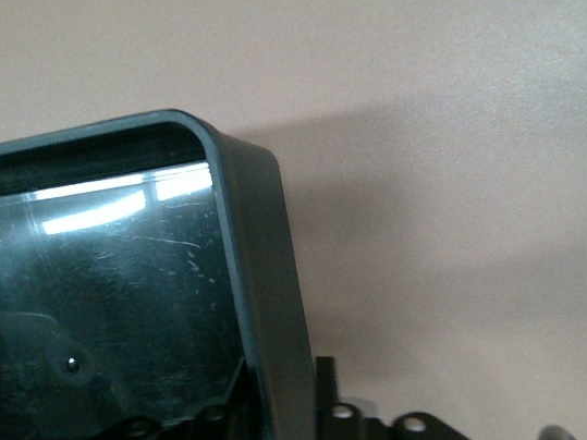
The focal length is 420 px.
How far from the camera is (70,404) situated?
237 mm

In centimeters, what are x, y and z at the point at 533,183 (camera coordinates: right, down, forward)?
(11.4, -1.7, 19.3)

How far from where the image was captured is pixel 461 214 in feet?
0.666

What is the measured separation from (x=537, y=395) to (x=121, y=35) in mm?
286

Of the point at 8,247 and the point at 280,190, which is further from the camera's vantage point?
the point at 8,247

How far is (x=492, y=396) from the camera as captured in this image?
0.215m

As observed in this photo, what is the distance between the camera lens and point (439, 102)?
0.646ft

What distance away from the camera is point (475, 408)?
0.714 ft

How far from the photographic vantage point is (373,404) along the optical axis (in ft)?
0.754

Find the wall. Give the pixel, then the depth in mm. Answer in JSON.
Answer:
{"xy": [362, 301], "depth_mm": 221}

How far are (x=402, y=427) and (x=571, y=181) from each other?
0.150 m

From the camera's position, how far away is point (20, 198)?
22.4 cm

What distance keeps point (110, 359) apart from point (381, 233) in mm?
159

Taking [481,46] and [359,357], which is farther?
[359,357]

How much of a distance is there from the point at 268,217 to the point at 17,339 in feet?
0.574

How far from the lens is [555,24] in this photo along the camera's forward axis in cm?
18.1

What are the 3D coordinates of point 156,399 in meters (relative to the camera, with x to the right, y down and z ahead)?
(-0.073, 0.095, 0.225)

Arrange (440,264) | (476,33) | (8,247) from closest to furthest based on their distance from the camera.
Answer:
(476,33) < (440,264) < (8,247)
